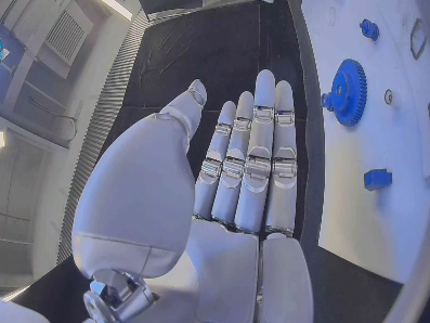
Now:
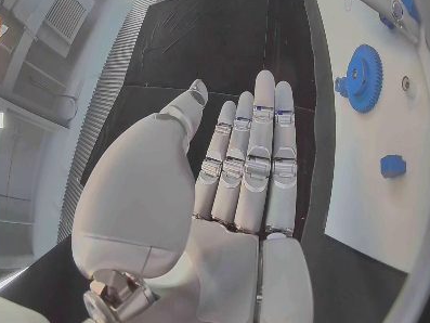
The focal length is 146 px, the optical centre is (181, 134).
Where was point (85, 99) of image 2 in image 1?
[84, 119]
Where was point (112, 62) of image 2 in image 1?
[110, 83]
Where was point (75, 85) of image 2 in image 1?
[74, 106]
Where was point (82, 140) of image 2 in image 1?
[82, 161]
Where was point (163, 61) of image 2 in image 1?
[160, 82]
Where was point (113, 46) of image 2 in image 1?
[111, 67]
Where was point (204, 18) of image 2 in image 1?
[198, 39]
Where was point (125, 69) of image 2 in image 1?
[123, 91]
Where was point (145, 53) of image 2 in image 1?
[143, 75]
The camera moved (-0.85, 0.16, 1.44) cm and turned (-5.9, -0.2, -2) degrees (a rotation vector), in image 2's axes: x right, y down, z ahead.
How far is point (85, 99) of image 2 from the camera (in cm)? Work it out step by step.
Same point in image 1: (84, 119)
Lens distortion: too large to triangulate
Estimated depth ≈ 166.1 cm
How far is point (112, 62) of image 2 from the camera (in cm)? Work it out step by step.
Same point in image 1: (110, 83)
Lens distortion: too large to triangulate
Estimated depth ≈ 152.9 cm
